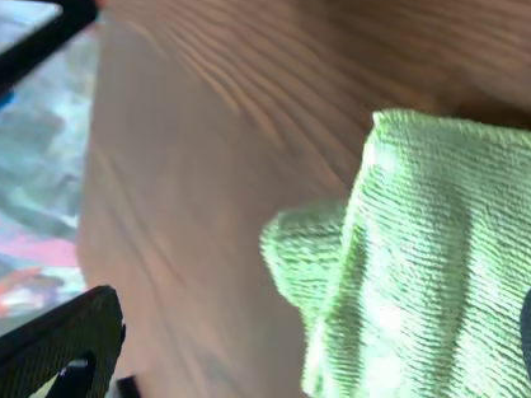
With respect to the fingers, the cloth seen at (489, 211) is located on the right.
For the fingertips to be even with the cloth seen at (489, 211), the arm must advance 3.6 cm.
